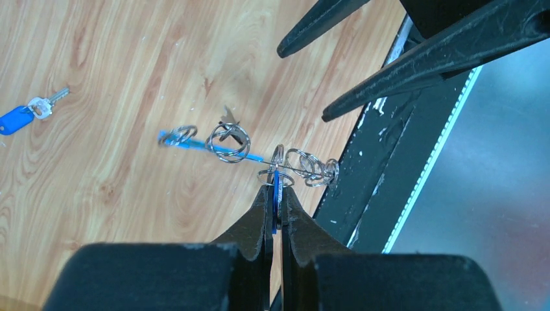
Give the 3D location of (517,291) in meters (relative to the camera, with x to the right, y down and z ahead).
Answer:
(0.390, 0.218, 0.455)

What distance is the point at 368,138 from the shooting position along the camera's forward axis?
0.39 metres

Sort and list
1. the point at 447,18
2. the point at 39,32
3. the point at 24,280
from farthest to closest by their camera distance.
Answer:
the point at 24,280 → the point at 39,32 → the point at 447,18

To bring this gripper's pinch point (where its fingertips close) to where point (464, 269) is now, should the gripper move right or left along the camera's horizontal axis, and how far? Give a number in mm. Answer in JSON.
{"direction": "right", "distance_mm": 23}

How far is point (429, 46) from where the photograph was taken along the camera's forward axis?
4.11 inches

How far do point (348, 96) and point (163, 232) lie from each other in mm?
352

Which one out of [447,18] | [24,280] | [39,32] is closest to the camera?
[447,18]

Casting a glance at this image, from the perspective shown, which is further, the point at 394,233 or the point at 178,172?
the point at 394,233

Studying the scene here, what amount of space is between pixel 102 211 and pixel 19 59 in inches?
8.26

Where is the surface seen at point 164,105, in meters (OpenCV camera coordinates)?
(-0.150, -0.069, 0.362)

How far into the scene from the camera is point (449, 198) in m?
0.42

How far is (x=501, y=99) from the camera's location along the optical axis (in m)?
0.40

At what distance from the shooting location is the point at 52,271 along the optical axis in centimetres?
38.1

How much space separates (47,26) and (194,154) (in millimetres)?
230

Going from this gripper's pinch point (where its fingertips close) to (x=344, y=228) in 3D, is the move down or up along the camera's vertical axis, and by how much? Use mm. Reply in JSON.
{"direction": "down", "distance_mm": 85}

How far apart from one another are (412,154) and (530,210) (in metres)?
0.22

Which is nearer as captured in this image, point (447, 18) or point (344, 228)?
point (447, 18)

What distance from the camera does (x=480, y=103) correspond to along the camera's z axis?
39.9 cm

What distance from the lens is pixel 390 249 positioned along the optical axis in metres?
0.42

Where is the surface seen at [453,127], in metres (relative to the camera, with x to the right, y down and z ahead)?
(0.250, -0.044, 0.401)

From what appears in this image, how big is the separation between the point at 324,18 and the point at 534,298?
23.79 inches

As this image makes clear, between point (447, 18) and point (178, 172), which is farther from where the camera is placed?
point (178, 172)

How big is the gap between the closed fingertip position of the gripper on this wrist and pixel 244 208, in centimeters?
25.5

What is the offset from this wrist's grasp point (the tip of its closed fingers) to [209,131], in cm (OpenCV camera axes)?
(-9.2, -5.3, 22.4)

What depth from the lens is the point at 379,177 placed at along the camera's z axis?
40.2 centimetres

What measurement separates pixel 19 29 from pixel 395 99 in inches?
18.91

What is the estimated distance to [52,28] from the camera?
33.6cm
